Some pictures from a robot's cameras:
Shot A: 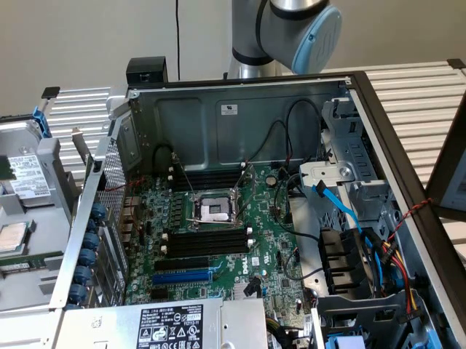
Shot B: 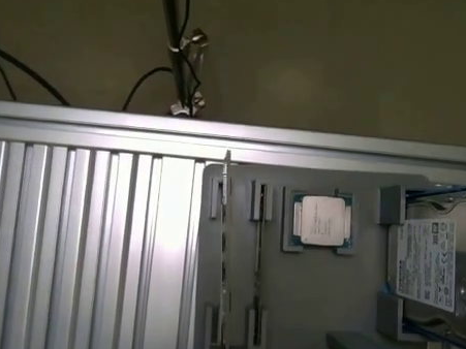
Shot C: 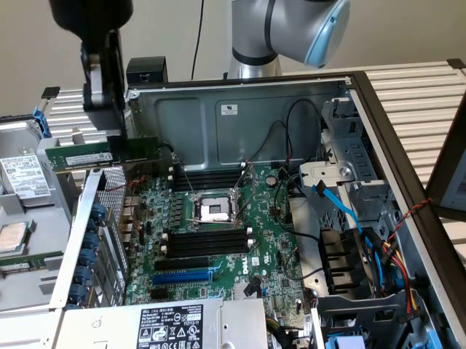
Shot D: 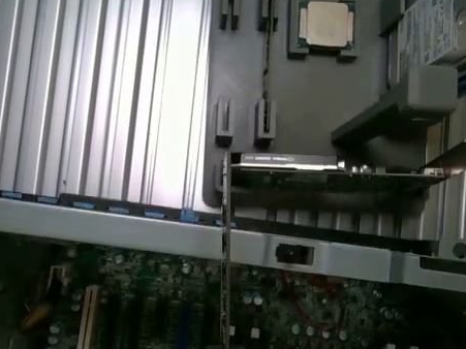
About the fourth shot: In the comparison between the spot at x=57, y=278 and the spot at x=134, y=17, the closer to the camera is the spot at x=57, y=278.
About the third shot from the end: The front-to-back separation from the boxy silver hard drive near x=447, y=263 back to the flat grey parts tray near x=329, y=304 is 7.9 centimeters.
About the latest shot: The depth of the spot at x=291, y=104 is 39.1 centimeters.
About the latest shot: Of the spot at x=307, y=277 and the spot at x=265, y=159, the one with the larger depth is the spot at x=307, y=277.
